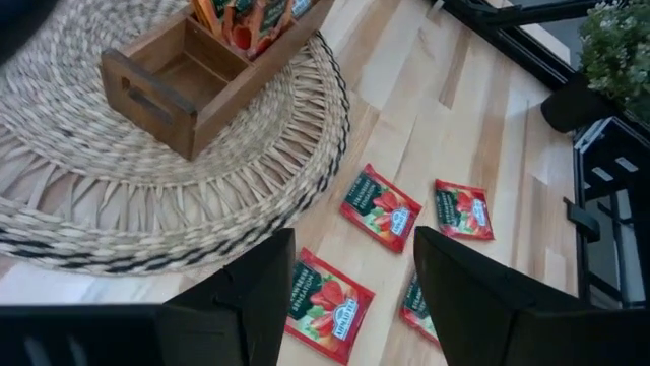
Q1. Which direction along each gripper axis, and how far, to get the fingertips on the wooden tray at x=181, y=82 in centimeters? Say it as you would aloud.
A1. left: fourteen centimetres; up: four centimetres; forward: twenty centimetres

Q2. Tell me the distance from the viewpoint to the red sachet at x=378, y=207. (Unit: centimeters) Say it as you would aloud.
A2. thirty-three centimetres

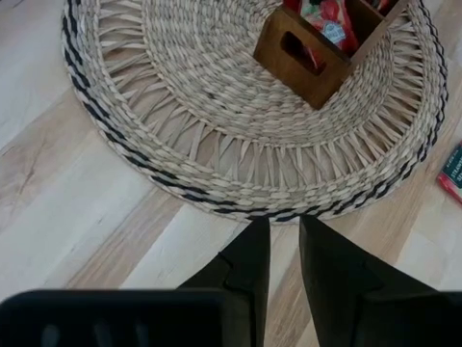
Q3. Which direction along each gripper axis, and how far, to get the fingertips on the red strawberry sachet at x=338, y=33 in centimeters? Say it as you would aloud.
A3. right: six centimetres; up: eight centimetres; forward: nineteen centimetres

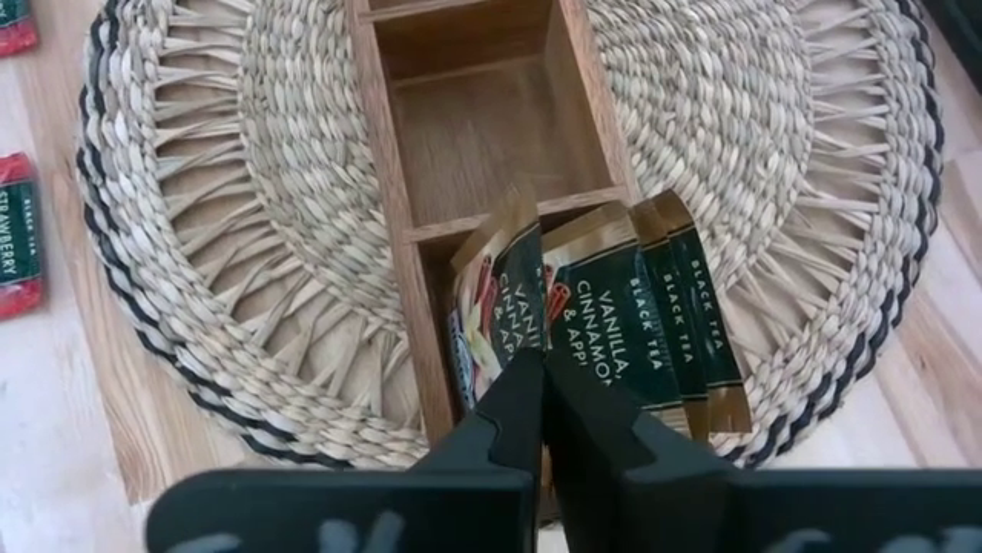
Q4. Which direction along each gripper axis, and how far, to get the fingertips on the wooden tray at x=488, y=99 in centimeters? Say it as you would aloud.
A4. left: one centimetre; up: five centimetres; forward: twelve centimetres

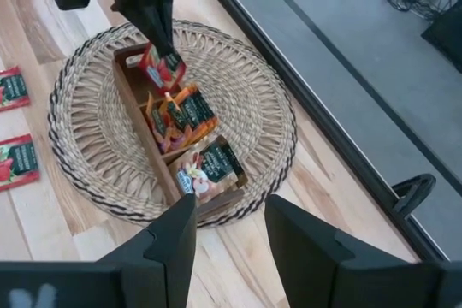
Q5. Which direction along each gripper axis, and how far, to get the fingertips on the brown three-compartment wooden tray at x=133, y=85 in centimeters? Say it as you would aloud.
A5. left: eleven centimetres; up: one centimetre; forward: thirty centimetres

